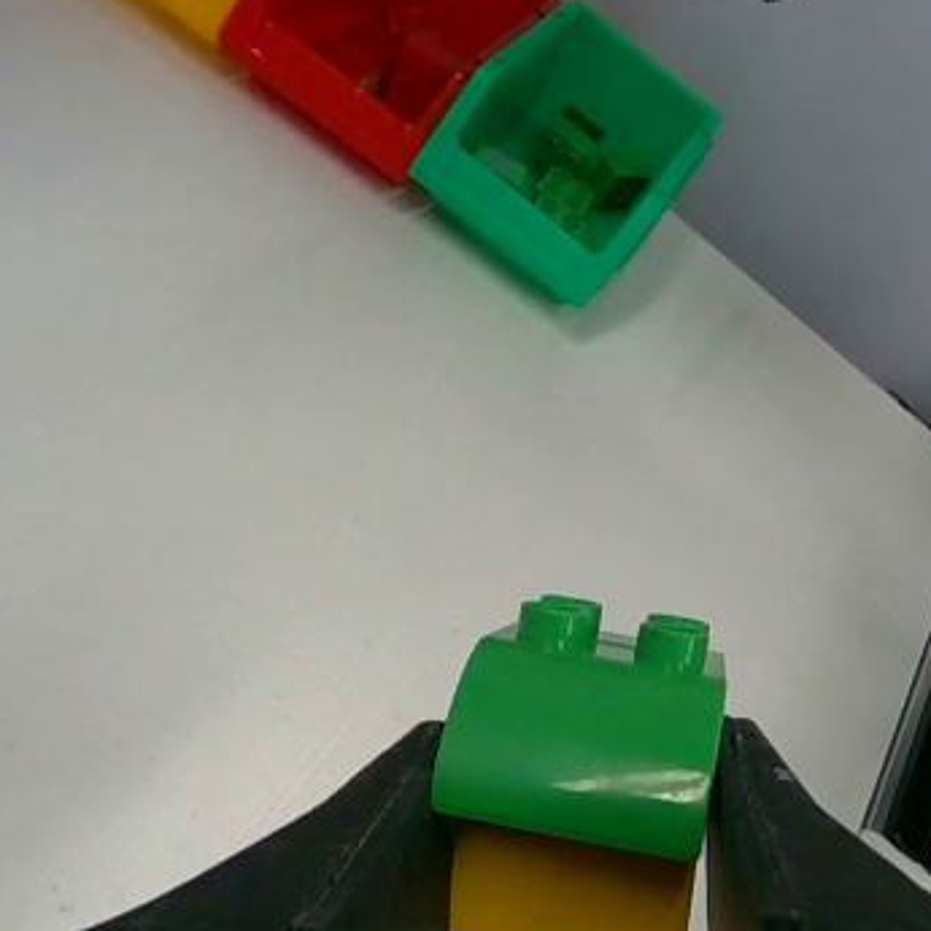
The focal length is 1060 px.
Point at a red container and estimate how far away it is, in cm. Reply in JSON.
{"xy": [368, 44], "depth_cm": 60.5}
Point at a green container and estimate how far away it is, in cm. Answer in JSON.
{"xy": [573, 138], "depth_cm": 65.1}
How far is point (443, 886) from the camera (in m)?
0.135
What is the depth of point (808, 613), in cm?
59.4
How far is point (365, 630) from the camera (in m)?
0.452
